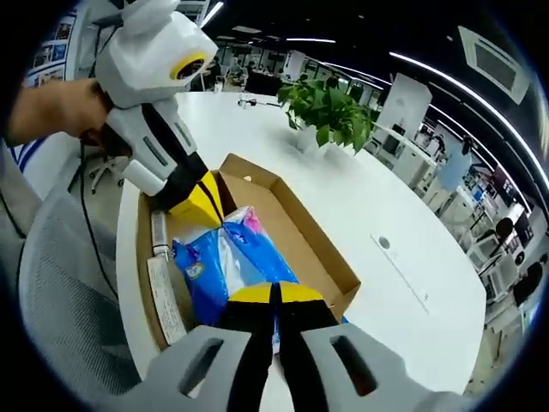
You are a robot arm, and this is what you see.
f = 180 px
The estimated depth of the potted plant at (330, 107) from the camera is 50.1 cm.
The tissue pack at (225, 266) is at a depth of 13.4 cm.
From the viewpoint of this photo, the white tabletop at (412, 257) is 40.3 cm away.
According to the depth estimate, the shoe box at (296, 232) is 35.8 cm from the camera.
